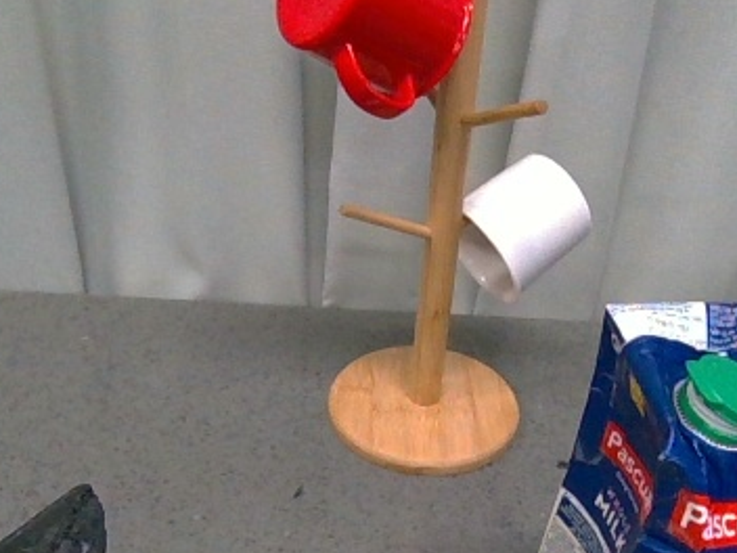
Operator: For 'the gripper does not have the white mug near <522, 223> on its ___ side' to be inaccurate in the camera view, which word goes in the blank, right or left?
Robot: Right.
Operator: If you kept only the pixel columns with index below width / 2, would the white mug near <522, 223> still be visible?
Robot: No.
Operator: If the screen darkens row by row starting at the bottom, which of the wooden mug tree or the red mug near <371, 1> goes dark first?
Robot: The wooden mug tree.
